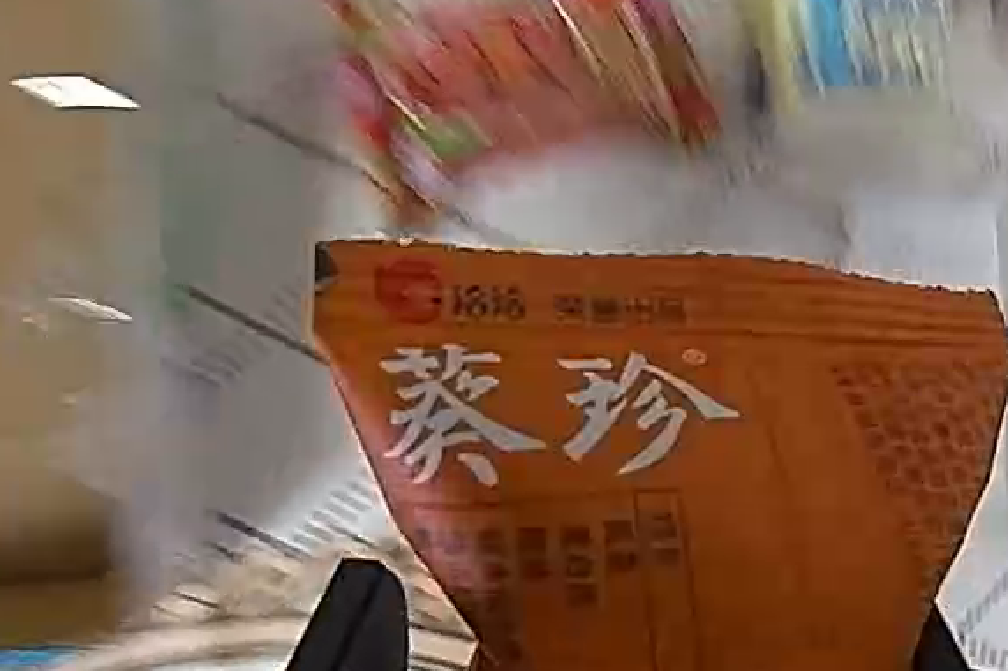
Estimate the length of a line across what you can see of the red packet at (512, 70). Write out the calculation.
True span ≈ 11.5 cm
Opposite edges: (347, 112), (684, 27)
Apparent span = sqrt((684 - 347)^2 + (112 - 27)^2) = 348 px
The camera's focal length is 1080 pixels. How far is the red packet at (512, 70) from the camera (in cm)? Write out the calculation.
Depth = focal length * true span / apparent span = 1080 * 11.5 / 348 = 35.7 cm
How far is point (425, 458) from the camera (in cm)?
9.7
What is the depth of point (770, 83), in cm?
35.7
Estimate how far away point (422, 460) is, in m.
0.10
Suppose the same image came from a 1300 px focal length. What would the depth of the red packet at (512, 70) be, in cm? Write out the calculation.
Depth = focal length * true span / apparent span = 1300 * 11.5 / 348 = 43.0 cm
